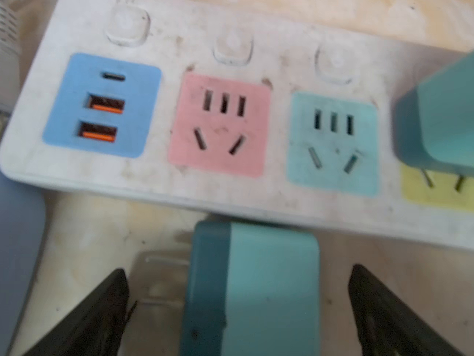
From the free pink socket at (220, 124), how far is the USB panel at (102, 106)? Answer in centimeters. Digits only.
4.4
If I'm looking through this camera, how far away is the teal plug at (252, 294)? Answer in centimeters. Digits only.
8.0
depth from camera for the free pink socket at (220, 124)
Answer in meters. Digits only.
0.089
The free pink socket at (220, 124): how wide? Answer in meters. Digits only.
0.034
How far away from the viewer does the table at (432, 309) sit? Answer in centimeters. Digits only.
10.6
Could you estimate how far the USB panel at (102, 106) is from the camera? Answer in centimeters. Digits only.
9.0
